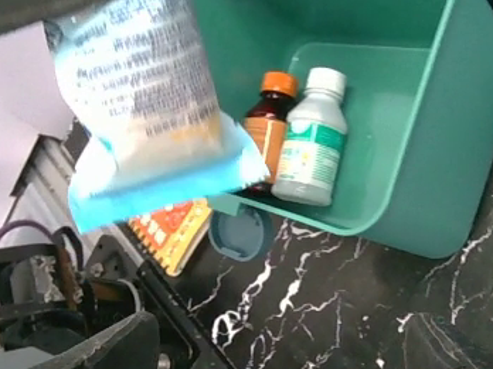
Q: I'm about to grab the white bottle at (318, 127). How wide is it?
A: around 42 millimeters
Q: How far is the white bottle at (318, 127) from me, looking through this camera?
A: around 400 millimeters
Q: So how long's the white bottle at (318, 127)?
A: around 102 millimeters
